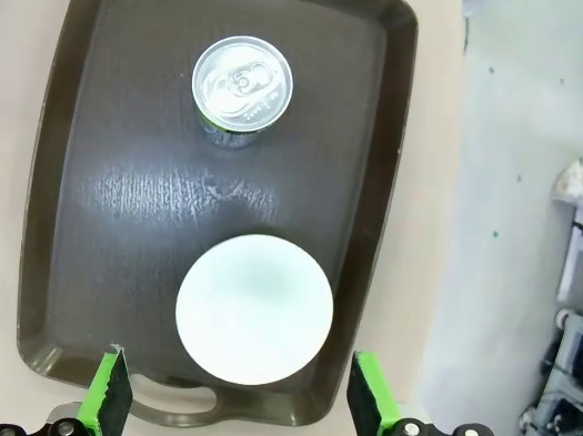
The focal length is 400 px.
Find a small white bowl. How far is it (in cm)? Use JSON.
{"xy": [254, 298], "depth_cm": 28.3}
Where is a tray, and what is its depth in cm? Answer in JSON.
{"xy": [133, 195], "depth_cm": 32.3}
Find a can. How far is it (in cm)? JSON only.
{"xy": [242, 77], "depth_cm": 19.5}
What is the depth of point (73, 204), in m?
0.323
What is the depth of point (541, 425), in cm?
128.6
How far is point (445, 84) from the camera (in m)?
0.310
